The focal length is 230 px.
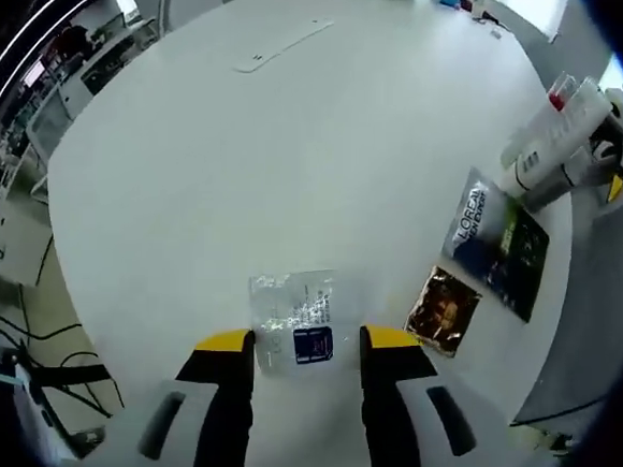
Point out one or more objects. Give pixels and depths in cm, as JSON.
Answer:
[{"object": "gold sachet", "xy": [442, 309], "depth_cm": 16.6}, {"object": "blue label", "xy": [315, 345], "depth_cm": 11.7}]

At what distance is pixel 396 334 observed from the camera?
0.303 ft

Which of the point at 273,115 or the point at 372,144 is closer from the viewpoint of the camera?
the point at 372,144

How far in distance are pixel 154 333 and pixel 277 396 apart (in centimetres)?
13.6

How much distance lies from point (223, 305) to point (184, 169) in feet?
0.528

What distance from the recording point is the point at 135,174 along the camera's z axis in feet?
0.761

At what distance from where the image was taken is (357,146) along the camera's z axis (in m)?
0.218

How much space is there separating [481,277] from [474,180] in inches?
4.13

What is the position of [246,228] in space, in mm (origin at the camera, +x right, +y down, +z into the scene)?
(-58, -5, 199)

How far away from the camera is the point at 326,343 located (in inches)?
4.62

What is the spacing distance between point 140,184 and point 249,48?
0.310 metres

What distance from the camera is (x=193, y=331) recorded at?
0.566ft

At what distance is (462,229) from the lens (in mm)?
182

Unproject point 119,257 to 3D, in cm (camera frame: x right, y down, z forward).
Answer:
(-22.7, 3.1, 19.8)

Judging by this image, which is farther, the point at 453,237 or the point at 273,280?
the point at 453,237

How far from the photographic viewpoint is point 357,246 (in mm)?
188

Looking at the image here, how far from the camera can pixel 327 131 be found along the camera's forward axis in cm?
22.6

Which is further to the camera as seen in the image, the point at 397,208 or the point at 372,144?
the point at 372,144
